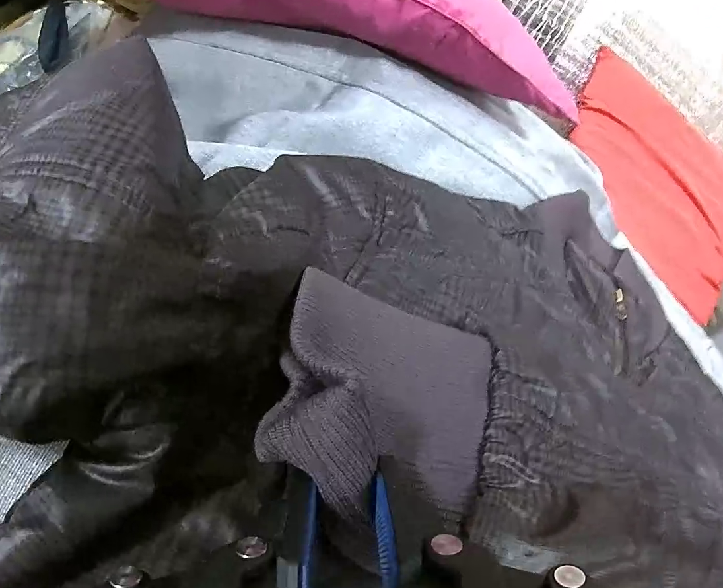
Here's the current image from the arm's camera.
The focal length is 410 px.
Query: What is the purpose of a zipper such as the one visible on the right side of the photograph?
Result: Opening and closing a garment
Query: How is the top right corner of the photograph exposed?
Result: Very bright and overexposed
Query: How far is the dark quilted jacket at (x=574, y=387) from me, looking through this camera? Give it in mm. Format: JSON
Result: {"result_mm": 180}
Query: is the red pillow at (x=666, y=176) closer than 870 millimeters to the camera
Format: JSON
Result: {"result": true}
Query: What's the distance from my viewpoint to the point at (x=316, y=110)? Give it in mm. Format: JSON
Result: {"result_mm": 278}
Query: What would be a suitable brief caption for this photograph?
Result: Gripper holding a jacket's ribbed cuff
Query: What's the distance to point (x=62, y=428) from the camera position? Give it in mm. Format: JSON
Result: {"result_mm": 66}
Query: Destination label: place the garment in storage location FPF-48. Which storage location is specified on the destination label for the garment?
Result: The destination label specifies storage location FPF-48.
